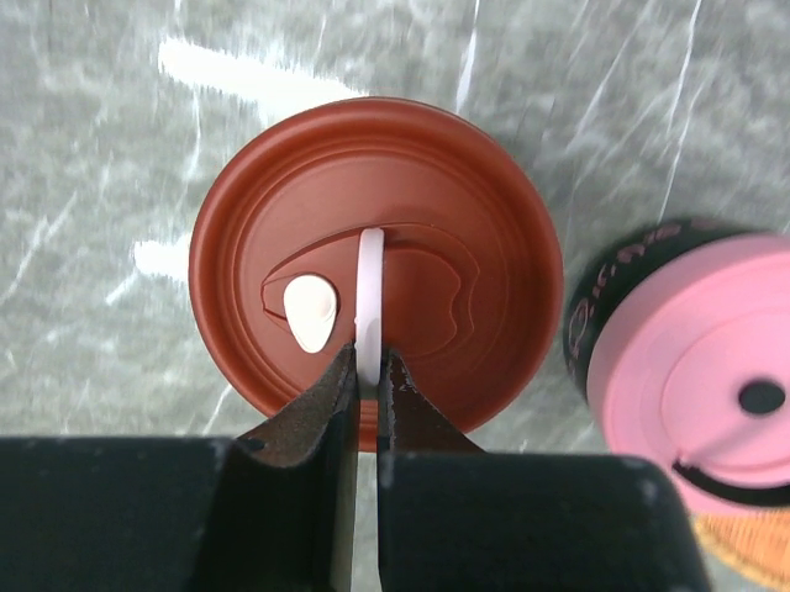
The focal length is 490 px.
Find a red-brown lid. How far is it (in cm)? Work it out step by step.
Location: (473, 262)
Edge pixels: (192, 246), (561, 274)
Size in the image = √((561 − 192)² + (274 − 246)²) = 370 px
Real size ≈ 10.7 cm
Depth = focal length × real size ÷ size in the image = 490 × 10.7 ÷ 370 = 14.2 cm
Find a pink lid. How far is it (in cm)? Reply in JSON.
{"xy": [689, 376], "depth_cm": 18.8}
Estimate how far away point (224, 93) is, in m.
0.222
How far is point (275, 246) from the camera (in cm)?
14.3
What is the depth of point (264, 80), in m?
0.220
